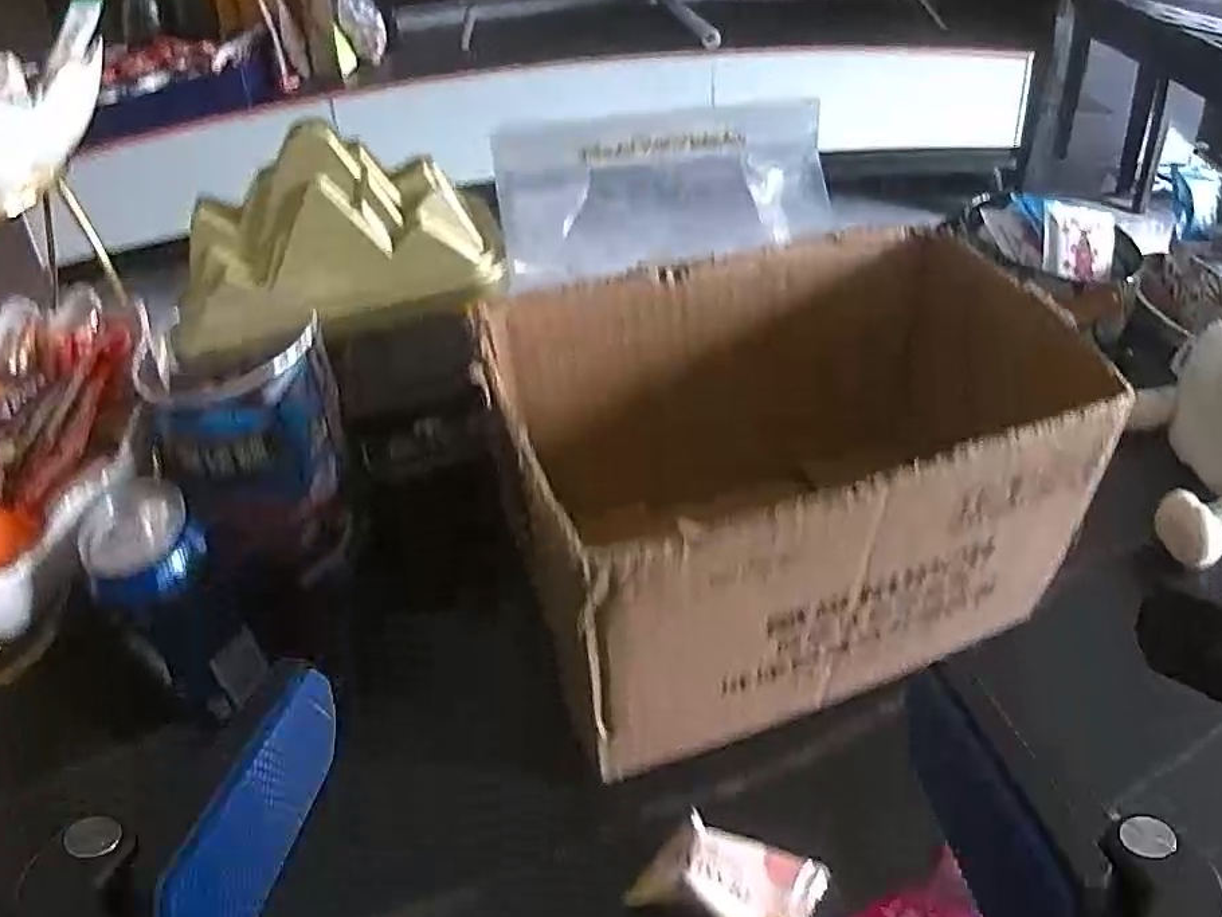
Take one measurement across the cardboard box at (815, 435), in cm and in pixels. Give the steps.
Real size ≈ 20.1 cm
Edge pixels: (761, 253), (887, 679)
Size in pixels = sqrt((887 - 761)^2 + (679 - 253)^2) = 444 px
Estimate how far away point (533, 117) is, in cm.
130.0
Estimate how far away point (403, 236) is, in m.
0.45
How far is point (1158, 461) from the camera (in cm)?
46.4
